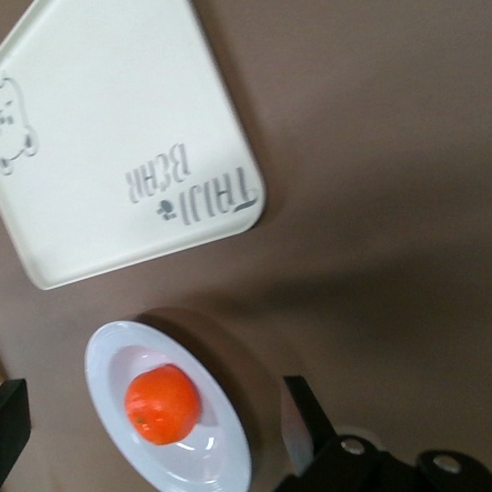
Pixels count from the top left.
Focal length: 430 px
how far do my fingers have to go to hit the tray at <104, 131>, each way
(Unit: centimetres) left by 6.2 centimeters, up by 12.1 centimeters and forward by 25.8 centimeters
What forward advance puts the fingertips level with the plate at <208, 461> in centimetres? 24.7 centimeters
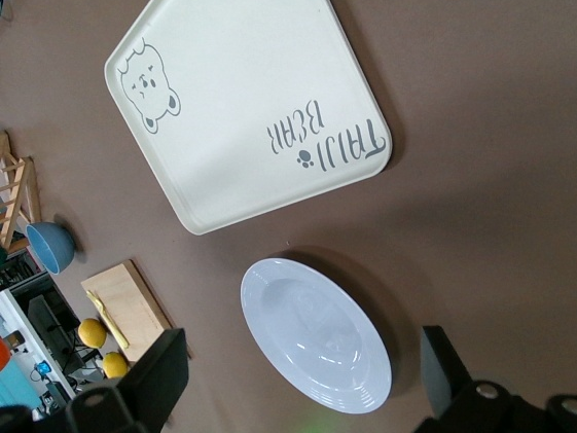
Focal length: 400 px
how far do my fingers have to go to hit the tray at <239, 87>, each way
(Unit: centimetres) left by 8.4 centimeters, up by 13.4 centimeters and forward by 27.3 centimeters
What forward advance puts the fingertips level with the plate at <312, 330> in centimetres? 32.2 centimeters
